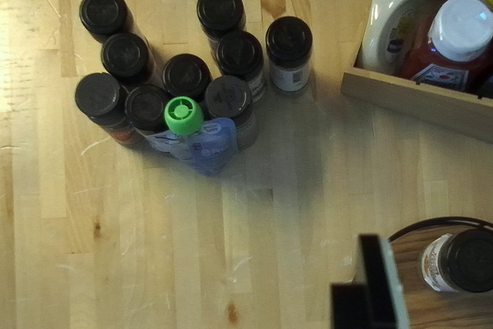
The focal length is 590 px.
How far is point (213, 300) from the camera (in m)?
0.638
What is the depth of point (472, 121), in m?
0.617
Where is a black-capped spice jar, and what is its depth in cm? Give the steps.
Pixel: (288, 42)
Opposite edges: (267, 55), (310, 55)
Span in the image = 310 - 267 = 43 px
Physical span ~ 4.0 cm
Depth = focal length * physical span / span in the image = 590 * 4.0 / 43 = 54.9 cm
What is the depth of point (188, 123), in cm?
50.0
